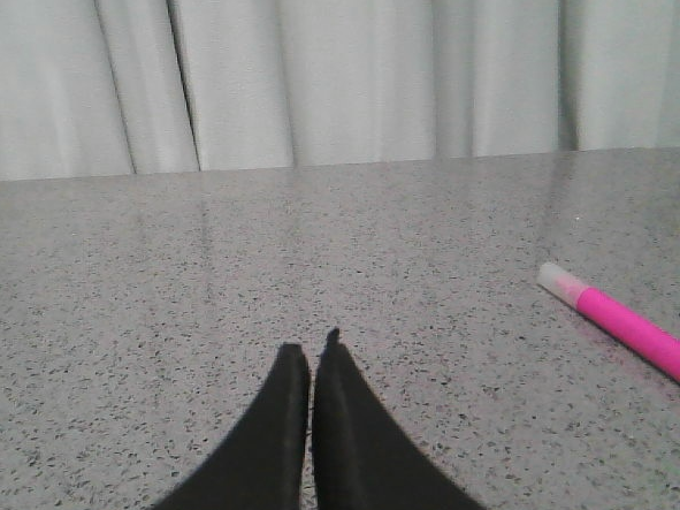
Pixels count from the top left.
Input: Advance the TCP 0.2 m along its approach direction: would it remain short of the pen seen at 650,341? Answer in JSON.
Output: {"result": false}
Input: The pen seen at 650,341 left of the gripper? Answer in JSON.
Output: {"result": false}
